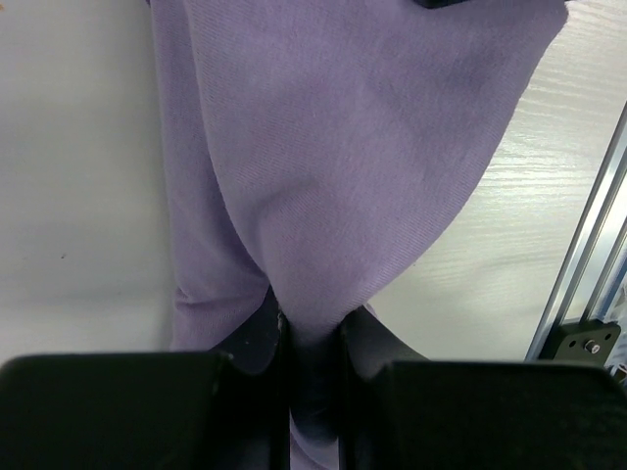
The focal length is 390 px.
foreground pick, the fabric located at 313,333 vs the frame post located at 578,264: The fabric
point 385,97 observed depth: 9.0 centimeters
camera-to-point 174,268 distance: 16.5 centimeters
depth to point 28,151: 13.4 centimeters
point 305,335 camera range: 9.4 centimeters
closer one (point 118,339, point 493,19): Point 493,19
